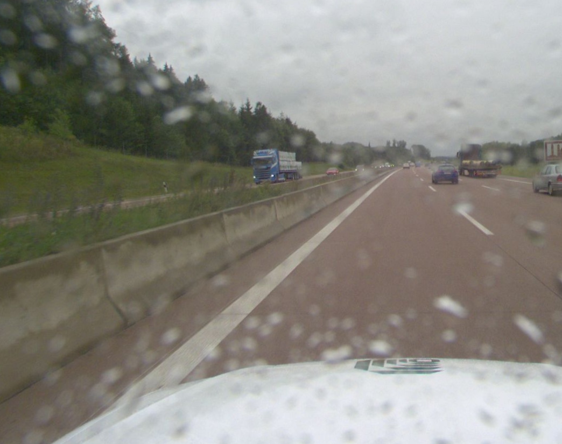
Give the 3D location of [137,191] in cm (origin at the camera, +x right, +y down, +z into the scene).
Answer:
(-1294, -314, 5376)

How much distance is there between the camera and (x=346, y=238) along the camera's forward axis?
35.6 ft

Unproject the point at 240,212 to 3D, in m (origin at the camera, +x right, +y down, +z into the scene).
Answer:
(-0.63, -0.19, 9.82)

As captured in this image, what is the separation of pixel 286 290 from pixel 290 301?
507 mm

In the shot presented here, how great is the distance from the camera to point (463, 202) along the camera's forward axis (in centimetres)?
1890

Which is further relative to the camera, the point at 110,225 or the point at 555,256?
the point at 555,256

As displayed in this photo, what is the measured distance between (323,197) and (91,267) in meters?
14.2

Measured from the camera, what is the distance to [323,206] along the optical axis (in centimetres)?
1823

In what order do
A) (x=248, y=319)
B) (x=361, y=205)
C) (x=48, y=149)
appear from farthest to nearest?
(x=48, y=149) → (x=361, y=205) → (x=248, y=319)

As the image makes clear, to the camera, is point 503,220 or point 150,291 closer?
point 150,291

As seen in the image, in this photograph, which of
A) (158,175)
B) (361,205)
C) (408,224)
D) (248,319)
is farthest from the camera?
(158,175)

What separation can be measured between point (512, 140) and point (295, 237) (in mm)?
43294

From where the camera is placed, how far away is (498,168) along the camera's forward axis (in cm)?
4621

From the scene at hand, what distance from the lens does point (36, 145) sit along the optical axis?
50607mm

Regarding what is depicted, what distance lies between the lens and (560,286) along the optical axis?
5.91m

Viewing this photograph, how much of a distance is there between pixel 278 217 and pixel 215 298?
6.13m

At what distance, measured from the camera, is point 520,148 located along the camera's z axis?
4729 cm

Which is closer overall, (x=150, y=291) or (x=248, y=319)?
(x=248, y=319)

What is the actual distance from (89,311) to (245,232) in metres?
4.75

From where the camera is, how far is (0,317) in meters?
4.30

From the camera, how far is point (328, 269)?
7.69 m

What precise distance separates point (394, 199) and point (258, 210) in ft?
39.8

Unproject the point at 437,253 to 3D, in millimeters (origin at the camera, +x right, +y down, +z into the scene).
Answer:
(2652, 536, 8501)
